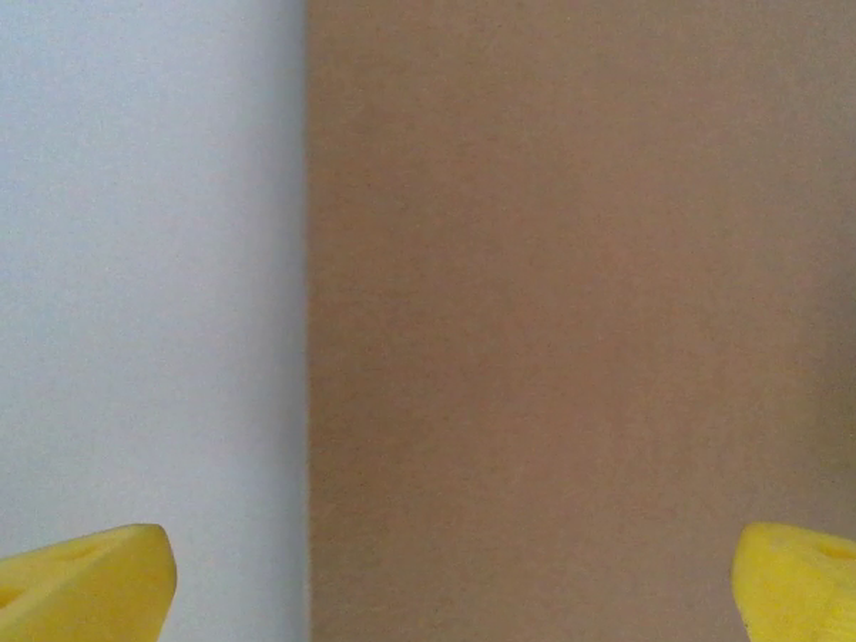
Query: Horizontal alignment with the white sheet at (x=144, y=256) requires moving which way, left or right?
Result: left
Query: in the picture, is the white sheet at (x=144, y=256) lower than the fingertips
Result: no
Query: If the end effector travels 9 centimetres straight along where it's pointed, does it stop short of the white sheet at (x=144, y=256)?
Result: no
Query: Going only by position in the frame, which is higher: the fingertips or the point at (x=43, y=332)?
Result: the point at (x=43, y=332)
